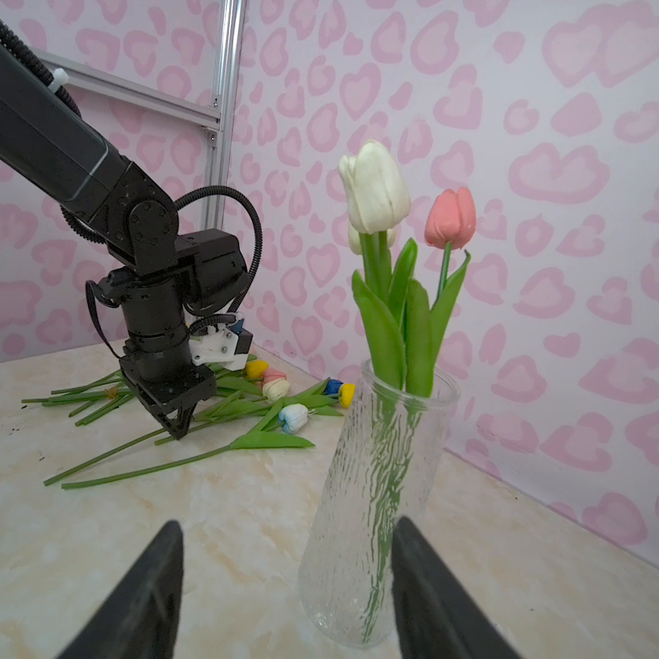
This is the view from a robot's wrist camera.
Q1. If an editor dragged the two together until they overlapped, respecting occlusion by depth, which of the vase at (x=383, y=469) or the stem at (x=112, y=479) would stay fully visible?
A1. the vase

Q2. Going sideways from the left border of the picture to the pink tulip at (x=453, y=219), would the path cross the stem at (x=112, y=479)'s horizontal position?
A2. yes

Q3. Considering only the vase at (x=383, y=469) and the stem at (x=112, y=479), is the vase at (x=383, y=469) in the foreground or the background?
A3. the foreground

Q4. Suppose the stem at (x=112, y=479) leans over sideways onto the white tulip at (x=375, y=189). Which side of the stem at (x=112, y=479) should be propped, left or right, camera's view?
A4. right

